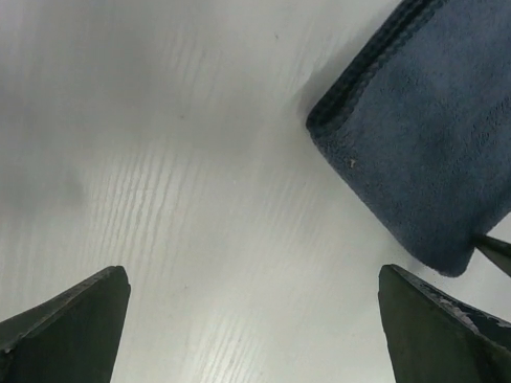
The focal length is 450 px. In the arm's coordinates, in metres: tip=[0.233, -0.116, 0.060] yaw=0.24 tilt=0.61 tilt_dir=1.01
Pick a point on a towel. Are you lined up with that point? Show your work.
Towel: pixel (507, 52)
Where the gripper would land if lowered straight down: (197, 211)
Error right in the image ≈ 0.160 m
Error up in the image ≈ 0.055 m
Image right, in the arm's axes = (cos(yaw), sin(yaw)) = (cos(0.24), sin(0.24)) = (0.971, 0.238)
Image up, in the arm's axes = (-sin(yaw), cos(yaw)) = (-0.238, 0.971)
Move = error right × image right + error up × image up = 0.160 × (0.971, 0.238) + 0.055 × (-0.238, 0.971) = (0.142, 0.091) m
New position = tip + move = (0.233, -0.116) + (0.142, 0.091) = (0.375, -0.025) m
Length of the move = √(0.142² + 0.091²) = 0.169 m
Lined up (within 0.02 m)? 0.169 ≥ 0.02, so no
